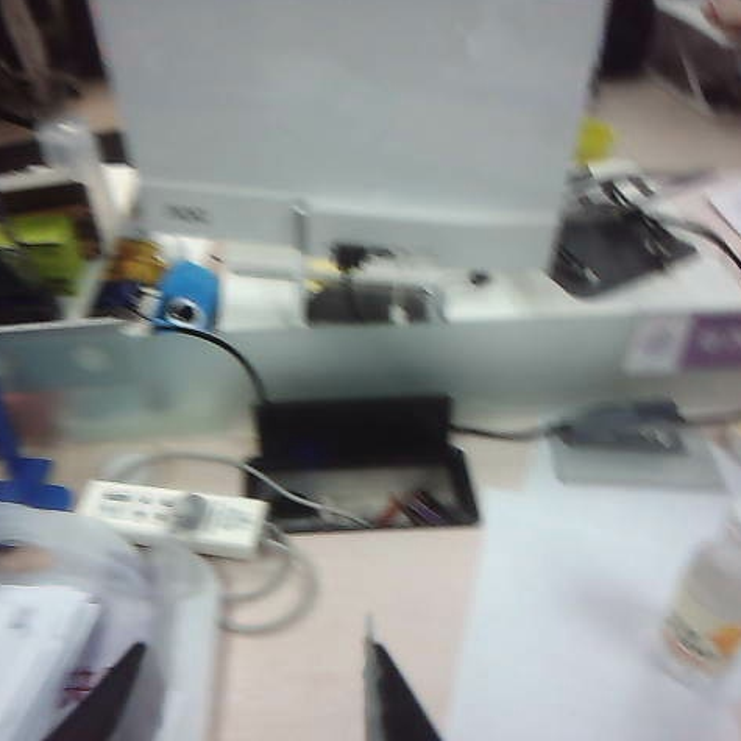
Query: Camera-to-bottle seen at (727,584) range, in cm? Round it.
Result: approx. 55 cm
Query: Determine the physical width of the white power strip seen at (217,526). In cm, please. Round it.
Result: approx. 5 cm
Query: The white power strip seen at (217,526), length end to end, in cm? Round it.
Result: approx. 20 cm
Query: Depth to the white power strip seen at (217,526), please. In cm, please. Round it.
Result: approx. 72 cm
